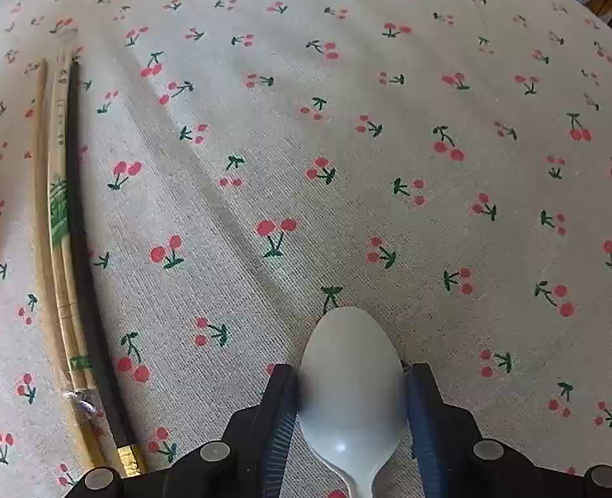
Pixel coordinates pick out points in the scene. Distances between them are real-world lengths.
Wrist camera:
Can you measure the spot at pixel x=592, y=308 to the spot at pixel x=483, y=454?

approximately 10.0 centimeters

camera-to-spot at pixel x=595, y=19 minus camera-to-spot at pixel x=580, y=107?

approximately 3.3 centimeters

Depth check: is the spot at pixel x=146, y=259 in front of the spot at pixel x=483, y=454 from the camera's point of view?

no

Which lies at a shorter distance from the camera: the spot at pixel x=592, y=308 or the spot at pixel x=340, y=70?

the spot at pixel x=592, y=308

Along the viewing direction, how far away is the spot at pixel x=202, y=157?

approximately 15.7 centimeters

